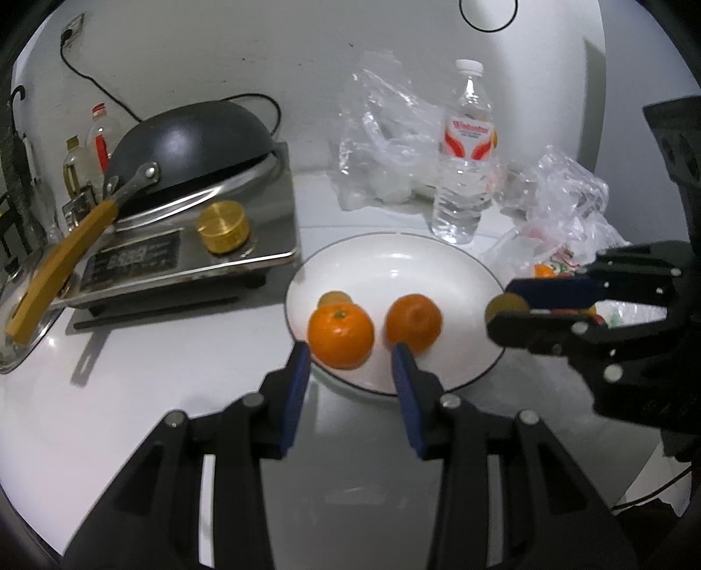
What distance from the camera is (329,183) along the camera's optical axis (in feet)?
1.64

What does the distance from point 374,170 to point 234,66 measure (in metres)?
0.40

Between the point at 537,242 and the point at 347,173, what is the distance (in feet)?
0.88

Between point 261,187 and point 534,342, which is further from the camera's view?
point 261,187

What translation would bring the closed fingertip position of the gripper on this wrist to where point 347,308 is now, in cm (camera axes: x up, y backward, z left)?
(1.9, -3.9, 0.1)

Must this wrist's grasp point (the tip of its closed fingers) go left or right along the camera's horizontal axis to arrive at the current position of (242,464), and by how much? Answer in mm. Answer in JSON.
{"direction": "left", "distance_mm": 25}

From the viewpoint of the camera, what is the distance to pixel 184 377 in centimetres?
17.6

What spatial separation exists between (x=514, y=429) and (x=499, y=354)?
10.1 centimetres

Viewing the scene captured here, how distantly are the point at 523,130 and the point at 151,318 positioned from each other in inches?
36.40

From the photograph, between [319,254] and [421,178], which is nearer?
[319,254]

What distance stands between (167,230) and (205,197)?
0.182 feet

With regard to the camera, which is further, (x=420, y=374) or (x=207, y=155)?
(x=207, y=155)

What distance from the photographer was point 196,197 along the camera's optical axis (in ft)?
0.76

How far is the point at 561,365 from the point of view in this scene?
16.8 cm

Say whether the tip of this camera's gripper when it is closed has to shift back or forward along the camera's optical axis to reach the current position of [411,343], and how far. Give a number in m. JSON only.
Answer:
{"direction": "forward", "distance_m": 0.039}

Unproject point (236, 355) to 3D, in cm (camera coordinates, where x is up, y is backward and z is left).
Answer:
(-5.7, -19.6, 8.9)

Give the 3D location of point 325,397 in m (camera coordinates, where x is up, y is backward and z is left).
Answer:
(-0.077, -0.170, 0.015)

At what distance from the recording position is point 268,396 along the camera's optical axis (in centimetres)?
8.2

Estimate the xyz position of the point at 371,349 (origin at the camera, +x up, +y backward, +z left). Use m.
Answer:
(-0.043, -0.173, -0.015)

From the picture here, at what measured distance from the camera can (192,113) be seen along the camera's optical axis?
25.8cm

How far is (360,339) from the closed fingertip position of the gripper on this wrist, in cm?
3.3

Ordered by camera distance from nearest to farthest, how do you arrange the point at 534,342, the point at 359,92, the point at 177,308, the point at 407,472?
the point at 534,342, the point at 407,472, the point at 177,308, the point at 359,92

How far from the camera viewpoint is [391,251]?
0.27 meters

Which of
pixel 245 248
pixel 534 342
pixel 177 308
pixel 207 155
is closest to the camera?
pixel 534 342

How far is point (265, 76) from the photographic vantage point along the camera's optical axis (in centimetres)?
41.6

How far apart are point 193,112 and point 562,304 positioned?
0.43 m

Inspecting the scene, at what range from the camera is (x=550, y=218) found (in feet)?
0.90
